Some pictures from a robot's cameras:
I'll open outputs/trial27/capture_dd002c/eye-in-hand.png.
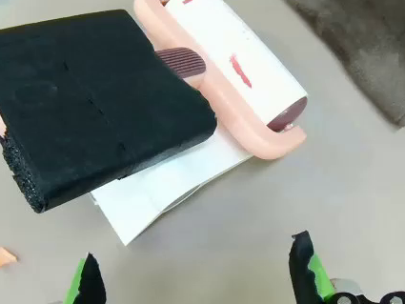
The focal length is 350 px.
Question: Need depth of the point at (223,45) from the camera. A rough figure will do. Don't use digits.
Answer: Twenty centimetres.

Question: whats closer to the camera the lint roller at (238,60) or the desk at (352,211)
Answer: The lint roller.

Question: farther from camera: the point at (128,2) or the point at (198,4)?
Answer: The point at (128,2).

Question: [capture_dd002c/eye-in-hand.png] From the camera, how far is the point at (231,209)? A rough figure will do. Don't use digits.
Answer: Twenty-four centimetres.

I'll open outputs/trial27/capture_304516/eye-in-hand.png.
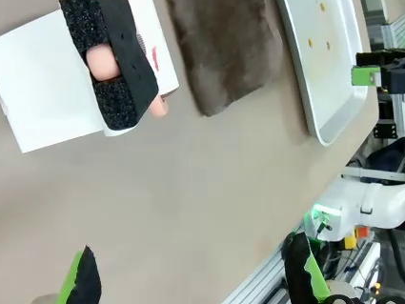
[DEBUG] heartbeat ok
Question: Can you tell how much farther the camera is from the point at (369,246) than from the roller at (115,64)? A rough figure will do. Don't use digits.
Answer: Ninety-six centimetres.

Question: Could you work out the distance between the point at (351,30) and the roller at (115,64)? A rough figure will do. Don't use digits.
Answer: Seventy centimetres.

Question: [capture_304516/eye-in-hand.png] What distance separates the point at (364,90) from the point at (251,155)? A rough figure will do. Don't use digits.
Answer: Forty-three centimetres.

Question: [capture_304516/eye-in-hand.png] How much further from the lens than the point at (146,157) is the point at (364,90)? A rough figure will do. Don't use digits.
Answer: Thirty-eight centimetres.

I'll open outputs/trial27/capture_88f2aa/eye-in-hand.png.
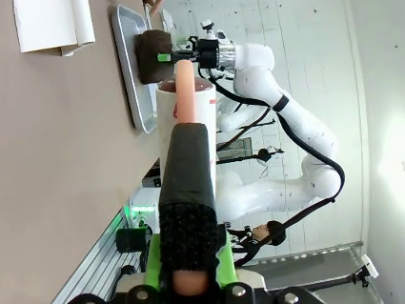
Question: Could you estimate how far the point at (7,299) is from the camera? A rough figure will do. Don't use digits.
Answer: Thirty-two centimetres.

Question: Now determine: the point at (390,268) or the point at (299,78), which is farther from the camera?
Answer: The point at (299,78).

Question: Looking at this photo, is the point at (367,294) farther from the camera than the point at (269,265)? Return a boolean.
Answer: False

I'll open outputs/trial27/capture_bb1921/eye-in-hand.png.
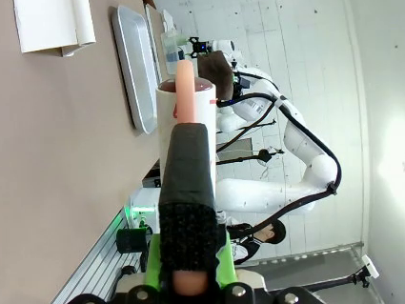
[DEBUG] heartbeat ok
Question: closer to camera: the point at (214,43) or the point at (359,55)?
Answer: The point at (214,43).

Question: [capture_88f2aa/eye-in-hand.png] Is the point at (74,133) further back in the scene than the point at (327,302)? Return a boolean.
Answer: False

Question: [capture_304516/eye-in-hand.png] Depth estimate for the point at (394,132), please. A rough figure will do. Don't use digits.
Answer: One hundred seventy-seven centimetres.

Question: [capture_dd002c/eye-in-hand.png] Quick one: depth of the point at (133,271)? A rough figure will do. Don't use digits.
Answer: Twenty-four centimetres.

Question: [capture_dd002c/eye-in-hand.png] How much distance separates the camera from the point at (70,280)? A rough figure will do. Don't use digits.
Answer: Twenty-four centimetres.

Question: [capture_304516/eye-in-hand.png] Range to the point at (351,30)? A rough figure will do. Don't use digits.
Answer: Seventy-one centimetres.

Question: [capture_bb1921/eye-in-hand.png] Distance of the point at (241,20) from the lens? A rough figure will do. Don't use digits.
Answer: Three hundred seventy-four centimetres.

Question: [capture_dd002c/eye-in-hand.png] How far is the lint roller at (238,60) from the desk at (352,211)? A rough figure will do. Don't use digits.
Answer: Fourteen centimetres.

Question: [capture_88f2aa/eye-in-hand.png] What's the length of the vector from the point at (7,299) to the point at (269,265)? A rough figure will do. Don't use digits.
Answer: Four hundred thirty-eight centimetres.

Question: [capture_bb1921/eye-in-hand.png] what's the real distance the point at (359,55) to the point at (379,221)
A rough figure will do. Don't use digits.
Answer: One hundred eighty-eight centimetres.

